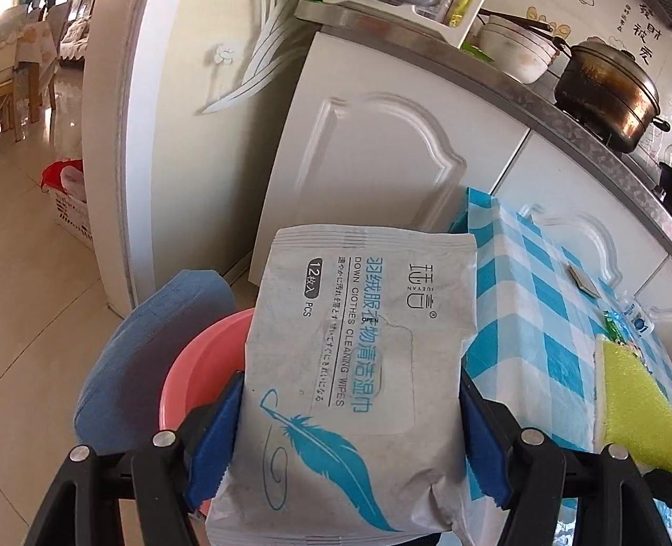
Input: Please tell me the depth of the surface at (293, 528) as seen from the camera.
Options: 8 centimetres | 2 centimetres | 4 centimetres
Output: 8 centimetres
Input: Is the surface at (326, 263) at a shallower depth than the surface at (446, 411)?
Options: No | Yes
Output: No
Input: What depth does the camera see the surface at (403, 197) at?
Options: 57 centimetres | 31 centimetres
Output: 57 centimetres
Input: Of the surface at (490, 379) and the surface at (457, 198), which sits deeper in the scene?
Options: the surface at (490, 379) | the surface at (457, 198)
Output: the surface at (457, 198)
